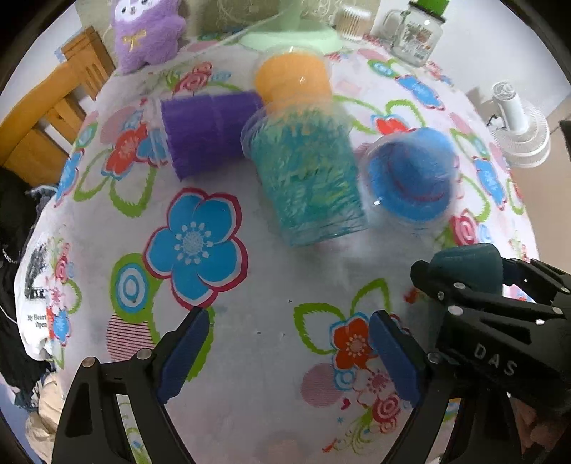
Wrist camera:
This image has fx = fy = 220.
Estimate depth: the spot at pixel [402, 175]. Answer in inches. Return JSON. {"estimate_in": 6.1}
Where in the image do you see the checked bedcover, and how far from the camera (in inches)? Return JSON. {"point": null, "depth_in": null}
Tell me the distance from the camera to the spot at pixel [393, 183]. Answer in inches. Return JSON. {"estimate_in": 6.4}
